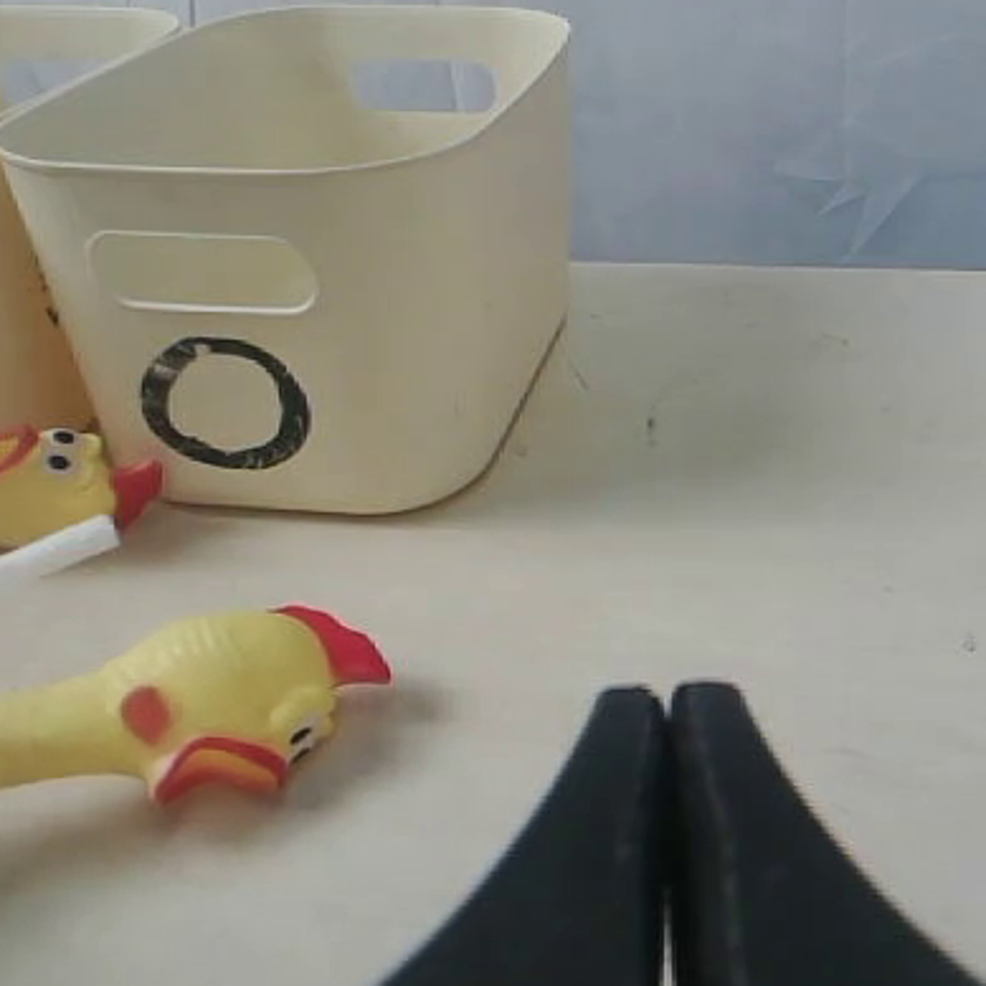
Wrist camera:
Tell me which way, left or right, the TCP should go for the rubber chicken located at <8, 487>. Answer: left
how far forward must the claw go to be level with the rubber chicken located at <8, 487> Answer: roughly 31.4 cm
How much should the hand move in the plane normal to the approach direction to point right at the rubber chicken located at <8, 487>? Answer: left by 23.0 cm and down by 10.0 cm
